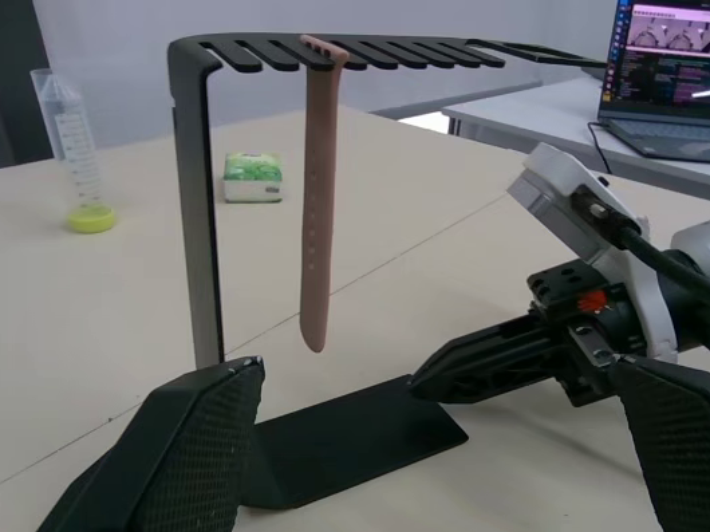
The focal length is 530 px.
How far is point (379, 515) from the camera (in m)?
0.221
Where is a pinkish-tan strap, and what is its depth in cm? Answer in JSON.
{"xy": [322, 113], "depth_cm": 16.0}
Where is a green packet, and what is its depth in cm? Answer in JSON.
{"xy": [253, 174], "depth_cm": 48.6}
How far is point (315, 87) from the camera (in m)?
0.156
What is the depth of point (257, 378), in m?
0.100
